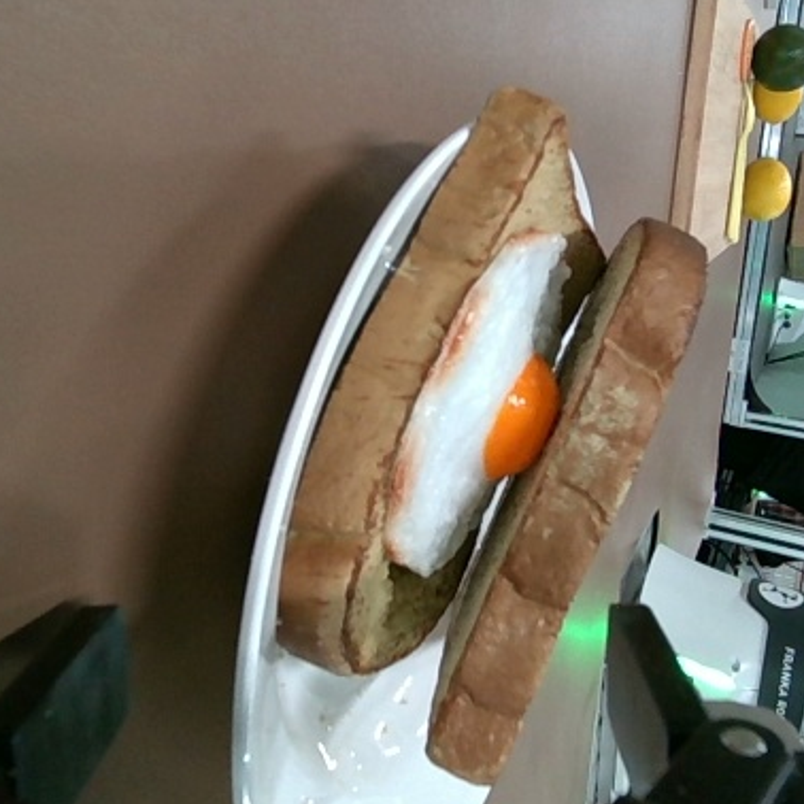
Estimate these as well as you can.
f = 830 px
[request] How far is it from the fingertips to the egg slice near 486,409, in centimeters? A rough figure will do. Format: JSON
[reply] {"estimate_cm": 5}
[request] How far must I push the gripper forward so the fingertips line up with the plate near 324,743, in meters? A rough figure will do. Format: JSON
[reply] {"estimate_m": 0.03}
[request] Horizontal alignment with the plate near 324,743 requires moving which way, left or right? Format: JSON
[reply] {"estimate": "left"}
